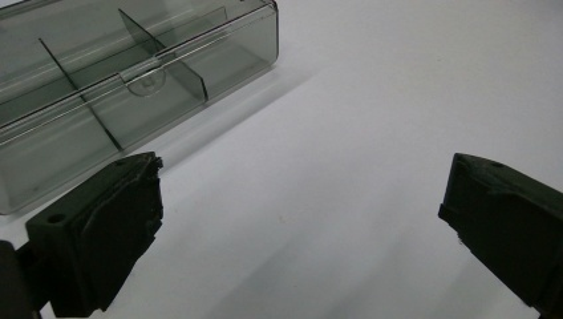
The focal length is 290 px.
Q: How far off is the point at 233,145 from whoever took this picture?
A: The point at 233,145 sits about 17.4 cm away.
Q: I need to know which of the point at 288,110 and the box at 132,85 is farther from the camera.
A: It would be the point at 288,110.
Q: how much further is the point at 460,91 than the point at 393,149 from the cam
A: I'd say 2.7 cm.
